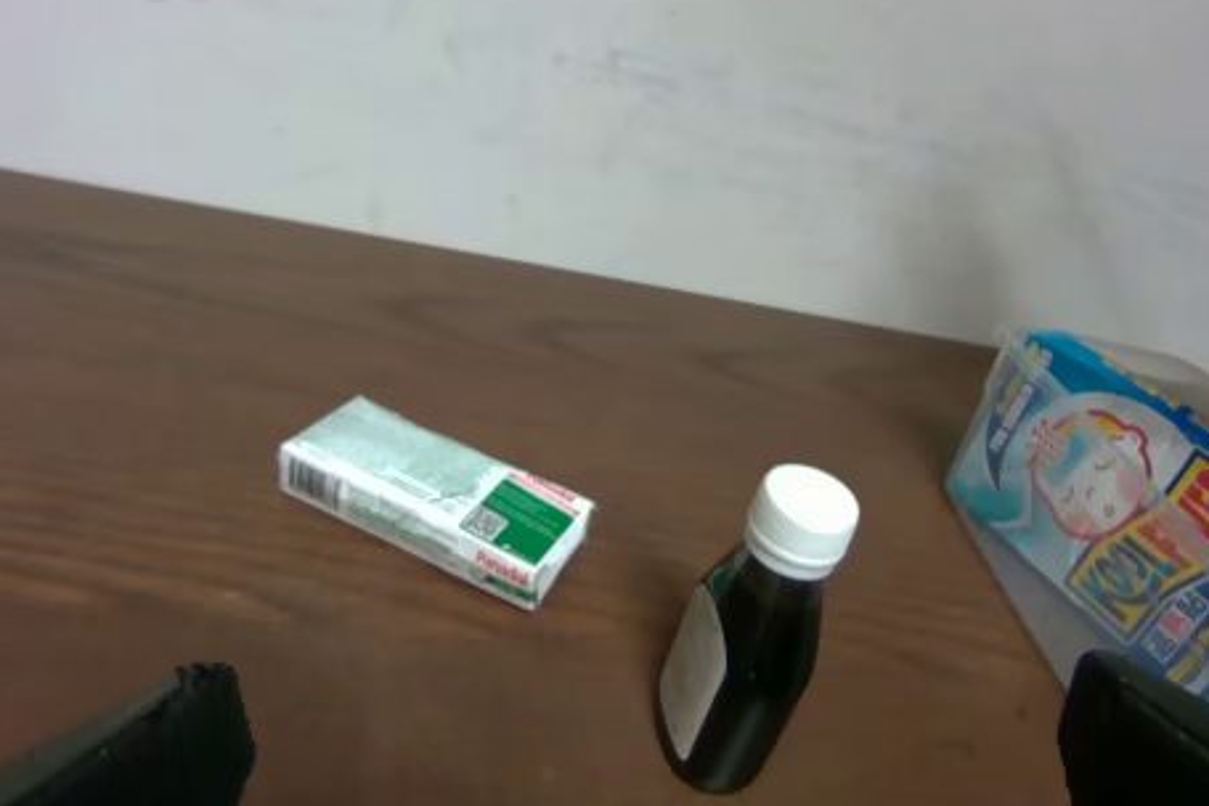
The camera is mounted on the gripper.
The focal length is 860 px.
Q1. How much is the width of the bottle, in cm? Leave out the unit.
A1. 4

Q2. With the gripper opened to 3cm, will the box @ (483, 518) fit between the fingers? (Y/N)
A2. N

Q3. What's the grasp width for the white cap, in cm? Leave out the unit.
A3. 3

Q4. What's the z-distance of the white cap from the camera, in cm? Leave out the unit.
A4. 24

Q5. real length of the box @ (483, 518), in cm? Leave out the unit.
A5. 12

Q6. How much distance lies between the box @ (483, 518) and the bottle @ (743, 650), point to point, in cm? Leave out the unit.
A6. 12

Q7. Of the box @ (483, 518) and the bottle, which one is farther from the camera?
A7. box

